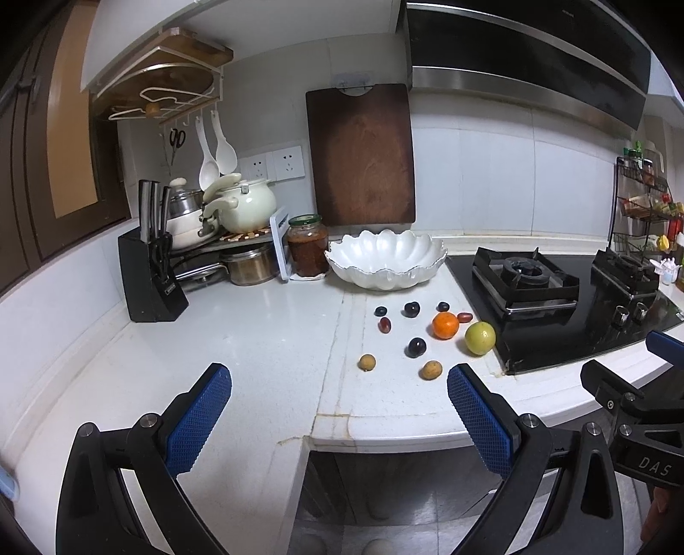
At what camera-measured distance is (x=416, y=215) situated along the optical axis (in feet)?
2.30

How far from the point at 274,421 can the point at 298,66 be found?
81.5 cm

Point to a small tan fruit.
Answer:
(367, 362)

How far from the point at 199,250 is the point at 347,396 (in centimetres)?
51.2

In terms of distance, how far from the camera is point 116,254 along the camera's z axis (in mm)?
525

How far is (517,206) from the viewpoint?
2.086ft

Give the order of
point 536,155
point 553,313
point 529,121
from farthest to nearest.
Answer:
point 536,155 > point 529,121 > point 553,313

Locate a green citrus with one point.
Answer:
(480, 337)

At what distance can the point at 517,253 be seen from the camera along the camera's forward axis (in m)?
0.54

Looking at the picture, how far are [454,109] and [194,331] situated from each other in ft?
2.78

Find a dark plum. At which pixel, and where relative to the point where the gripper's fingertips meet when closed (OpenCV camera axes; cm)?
[416, 346], offset (11.2, 4.7, 23.1)

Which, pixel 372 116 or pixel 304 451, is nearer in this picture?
pixel 304 451

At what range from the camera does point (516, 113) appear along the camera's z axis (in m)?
0.50

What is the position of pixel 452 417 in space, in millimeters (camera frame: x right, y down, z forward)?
(135, 151, 265)

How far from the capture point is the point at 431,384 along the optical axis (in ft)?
1.04

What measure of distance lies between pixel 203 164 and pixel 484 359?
776 mm

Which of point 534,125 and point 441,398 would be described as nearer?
point 441,398

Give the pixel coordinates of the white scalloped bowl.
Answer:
(384, 265)

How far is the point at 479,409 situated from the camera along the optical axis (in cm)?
7.7

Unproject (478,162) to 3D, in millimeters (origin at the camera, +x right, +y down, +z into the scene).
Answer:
(391, -358, 599)

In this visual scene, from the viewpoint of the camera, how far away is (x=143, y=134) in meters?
0.53

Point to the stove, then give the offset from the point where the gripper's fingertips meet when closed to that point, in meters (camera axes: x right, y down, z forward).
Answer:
(555, 324), offset (0.400, 0.029, 0.228)
